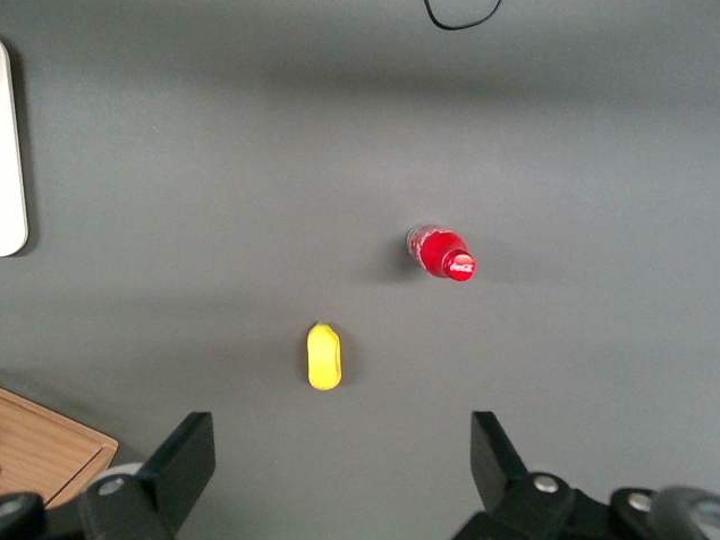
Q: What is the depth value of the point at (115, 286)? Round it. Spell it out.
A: Twenty-three inches
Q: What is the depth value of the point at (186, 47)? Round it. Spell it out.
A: Twenty-one inches
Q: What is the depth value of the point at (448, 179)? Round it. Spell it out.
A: Twenty-three inches
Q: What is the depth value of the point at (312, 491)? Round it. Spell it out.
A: Twenty-six inches
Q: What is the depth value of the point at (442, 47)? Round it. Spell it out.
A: Twenty-two inches
